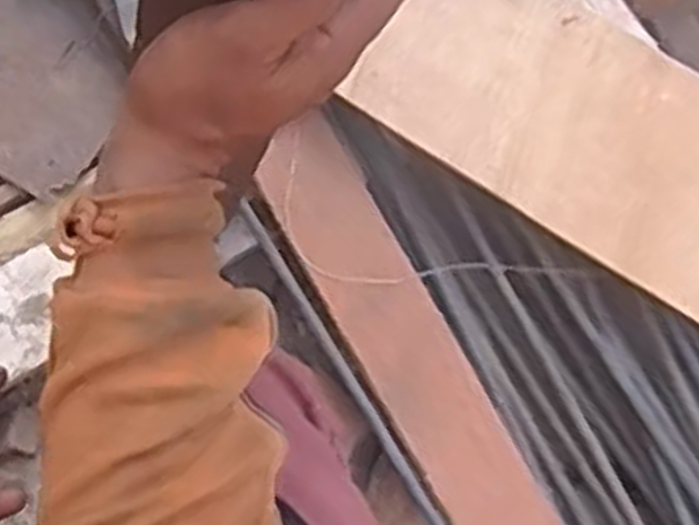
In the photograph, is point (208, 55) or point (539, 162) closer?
point (208, 55)

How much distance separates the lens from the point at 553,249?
2.540 ft

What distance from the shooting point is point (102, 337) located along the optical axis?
379mm

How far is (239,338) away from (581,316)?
0.425m

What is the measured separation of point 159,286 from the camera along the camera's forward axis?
38.1 cm

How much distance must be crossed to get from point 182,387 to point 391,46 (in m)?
0.429

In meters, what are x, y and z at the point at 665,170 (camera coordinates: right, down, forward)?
(0.197, -0.061, 0.733)

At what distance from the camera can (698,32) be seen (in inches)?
31.96

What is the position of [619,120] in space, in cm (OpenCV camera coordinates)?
(17.0, -9.4, 72.8)

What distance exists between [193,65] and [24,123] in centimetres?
45.7

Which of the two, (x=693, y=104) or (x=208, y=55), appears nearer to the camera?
(x=208, y=55)

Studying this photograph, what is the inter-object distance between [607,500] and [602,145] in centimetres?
25.7

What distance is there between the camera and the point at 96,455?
382 millimetres

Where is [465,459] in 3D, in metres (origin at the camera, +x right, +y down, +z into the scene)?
(0.073, 0.132, 0.753)

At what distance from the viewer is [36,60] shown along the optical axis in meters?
0.801

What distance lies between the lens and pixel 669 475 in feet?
2.575

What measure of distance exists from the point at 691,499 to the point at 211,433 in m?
0.484

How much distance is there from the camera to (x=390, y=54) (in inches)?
29.63

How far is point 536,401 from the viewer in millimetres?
826

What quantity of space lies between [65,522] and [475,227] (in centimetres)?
46.1
